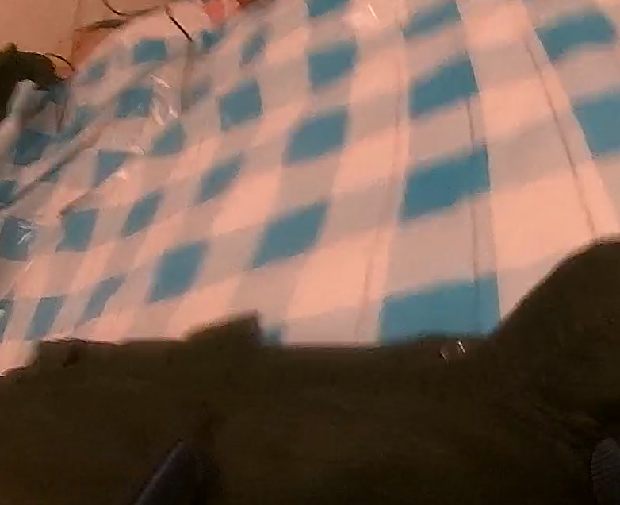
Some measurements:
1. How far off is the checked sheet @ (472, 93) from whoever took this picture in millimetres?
approximately 324 mm
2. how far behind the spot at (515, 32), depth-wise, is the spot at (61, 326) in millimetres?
approximately 134 mm
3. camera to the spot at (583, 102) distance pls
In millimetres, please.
approximately 244 mm
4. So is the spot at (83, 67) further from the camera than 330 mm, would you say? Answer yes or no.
yes
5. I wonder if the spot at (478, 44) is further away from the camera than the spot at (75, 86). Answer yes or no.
no
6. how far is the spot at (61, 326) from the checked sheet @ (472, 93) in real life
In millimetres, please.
approximately 448 mm
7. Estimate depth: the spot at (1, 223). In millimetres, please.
approximately 582 mm
